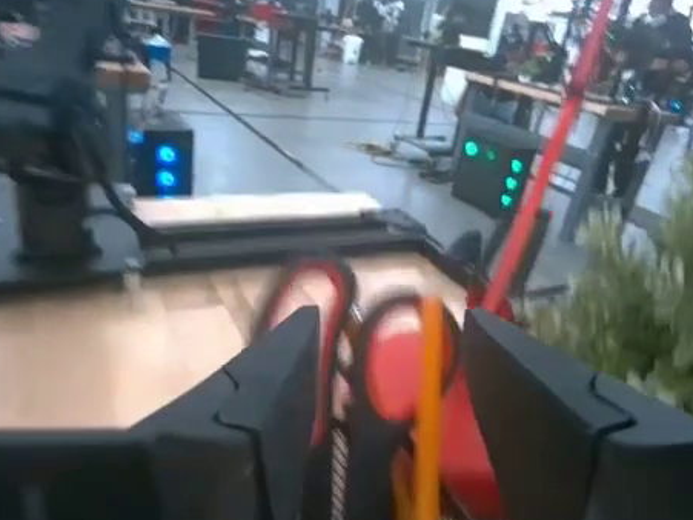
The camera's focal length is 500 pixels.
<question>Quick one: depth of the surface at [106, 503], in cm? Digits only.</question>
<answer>3.5</answer>
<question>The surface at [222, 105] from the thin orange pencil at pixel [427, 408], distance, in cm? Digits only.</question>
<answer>465.8</answer>
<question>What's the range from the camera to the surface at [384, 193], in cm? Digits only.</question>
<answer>323.8</answer>
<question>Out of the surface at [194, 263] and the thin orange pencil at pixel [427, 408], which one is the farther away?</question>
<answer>surface at [194, 263]</answer>
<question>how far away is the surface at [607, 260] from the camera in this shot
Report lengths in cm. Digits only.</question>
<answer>19.7</answer>
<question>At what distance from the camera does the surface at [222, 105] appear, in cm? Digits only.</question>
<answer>445.1</answer>
